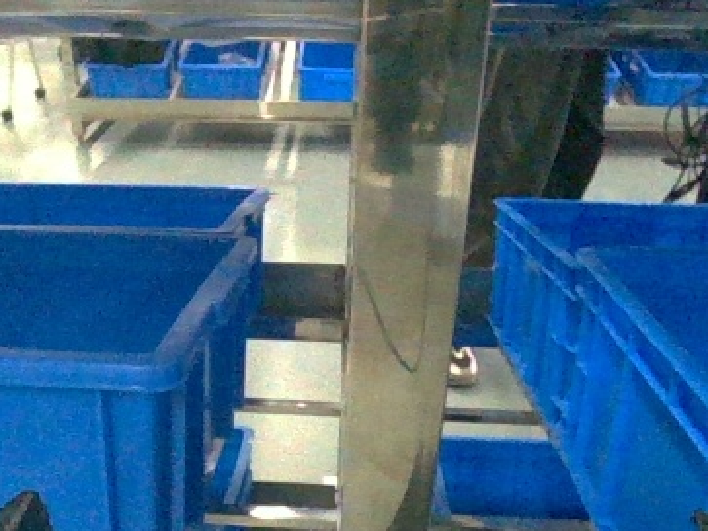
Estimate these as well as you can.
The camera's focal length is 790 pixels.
Which is the more faraway one, the point at 428,438 or the point at 92,383? Tell me briefly. Answer: I'd go with the point at 92,383.
Find the depth of the point at 449,317. [inches] Tell me briefly. Answer: 11.0 inches from the camera.
What depth does the camera see the point at 566,420 at? [inches] Tell me briefly. Answer: Estimated at 25.5 inches.
Is the camera more than 20 inches away from the point at 283,305? Answer yes or no. Answer: yes
In this picture, how far from the camera is the point at 30,500? [inches] Tell me briefly. Answer: 3.6 inches or so.
Report the depth value at the point at 428,59. [inches] Tell me briefly. Answer: That's 9.5 inches.
What's the distance between the point at 30,500 and the point at 449,317? [inches] Tell me briefly. Answer: About 7.9 inches apart.
